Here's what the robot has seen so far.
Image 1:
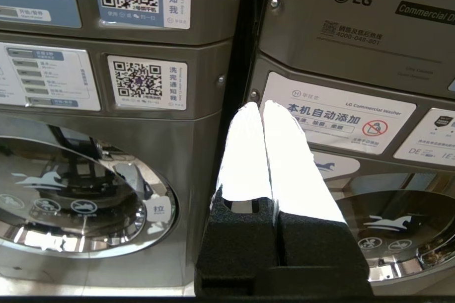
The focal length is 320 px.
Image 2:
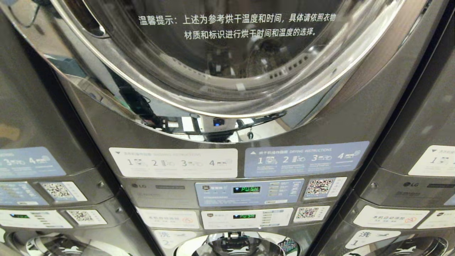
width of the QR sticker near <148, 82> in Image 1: 10.2 centimeters
